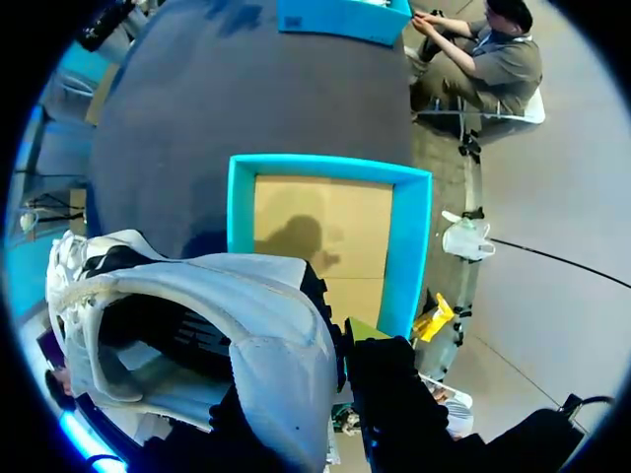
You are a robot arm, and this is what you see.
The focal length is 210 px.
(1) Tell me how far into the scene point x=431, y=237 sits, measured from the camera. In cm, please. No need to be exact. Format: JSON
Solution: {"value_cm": 133}
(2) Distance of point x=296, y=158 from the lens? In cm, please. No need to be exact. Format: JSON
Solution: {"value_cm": 26}
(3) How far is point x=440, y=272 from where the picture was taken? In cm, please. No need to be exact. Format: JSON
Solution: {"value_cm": 140}
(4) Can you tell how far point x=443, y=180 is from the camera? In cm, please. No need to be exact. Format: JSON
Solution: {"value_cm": 127}
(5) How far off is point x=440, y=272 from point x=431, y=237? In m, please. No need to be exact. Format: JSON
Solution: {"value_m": 0.29}
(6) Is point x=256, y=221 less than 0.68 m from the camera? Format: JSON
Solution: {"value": true}
